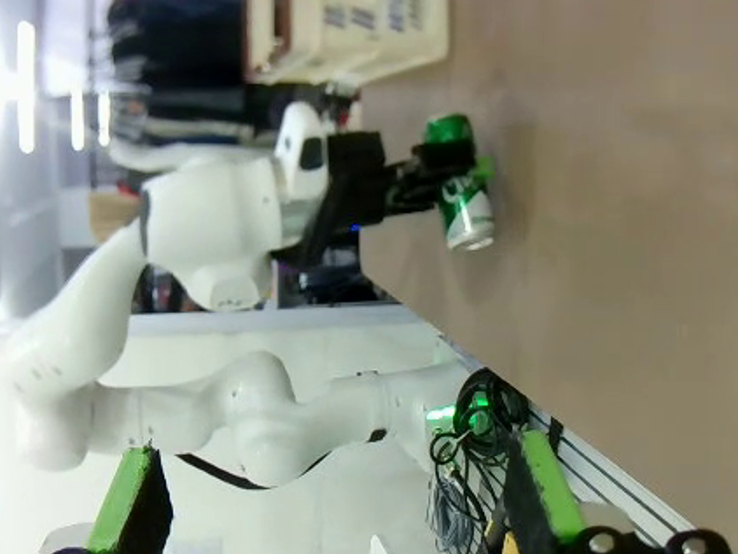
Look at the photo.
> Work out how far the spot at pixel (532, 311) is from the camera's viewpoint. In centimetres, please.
61 cm
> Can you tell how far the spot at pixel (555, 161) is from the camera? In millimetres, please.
559 mm
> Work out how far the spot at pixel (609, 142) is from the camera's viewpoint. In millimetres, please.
480 mm
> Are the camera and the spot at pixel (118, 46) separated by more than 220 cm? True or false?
false
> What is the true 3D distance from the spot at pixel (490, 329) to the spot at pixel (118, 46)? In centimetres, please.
155 cm
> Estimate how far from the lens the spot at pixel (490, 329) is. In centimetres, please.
70 cm
